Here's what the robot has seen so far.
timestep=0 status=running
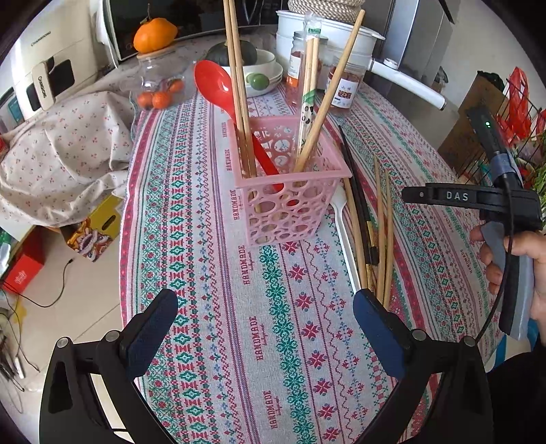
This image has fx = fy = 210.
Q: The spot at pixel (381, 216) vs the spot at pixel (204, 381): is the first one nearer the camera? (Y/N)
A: N
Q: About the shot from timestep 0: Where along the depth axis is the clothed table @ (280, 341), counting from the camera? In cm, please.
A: 16.5 cm
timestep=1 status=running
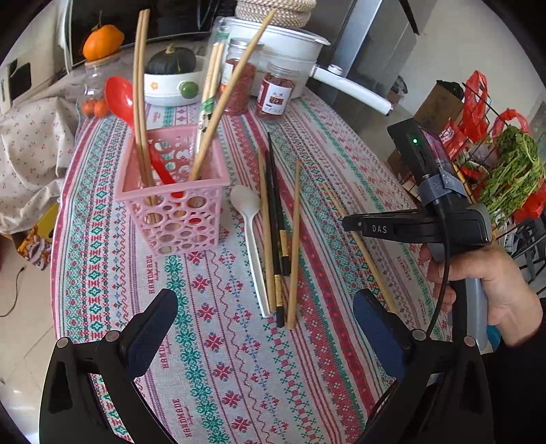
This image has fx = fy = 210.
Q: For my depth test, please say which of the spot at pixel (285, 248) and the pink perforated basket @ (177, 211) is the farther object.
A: the spot at pixel (285, 248)
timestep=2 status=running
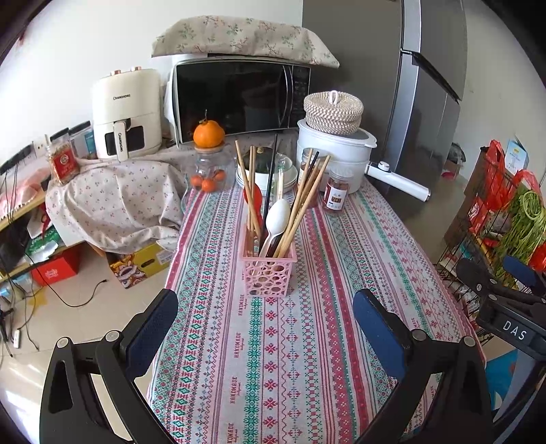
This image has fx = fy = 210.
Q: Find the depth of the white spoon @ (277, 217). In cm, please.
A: 29.5 cm
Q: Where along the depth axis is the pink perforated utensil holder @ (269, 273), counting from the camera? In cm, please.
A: 29.8 cm
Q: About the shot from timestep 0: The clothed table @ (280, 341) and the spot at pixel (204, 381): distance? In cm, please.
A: 7.8 cm
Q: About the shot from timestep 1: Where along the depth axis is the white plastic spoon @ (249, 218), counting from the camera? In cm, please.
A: 22.9 cm
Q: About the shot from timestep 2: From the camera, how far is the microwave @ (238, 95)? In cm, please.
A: 53.2 cm
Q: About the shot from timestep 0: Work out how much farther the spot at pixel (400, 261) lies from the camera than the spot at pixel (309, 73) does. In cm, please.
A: 7.1 cm
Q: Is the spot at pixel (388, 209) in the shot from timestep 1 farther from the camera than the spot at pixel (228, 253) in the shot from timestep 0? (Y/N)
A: Y
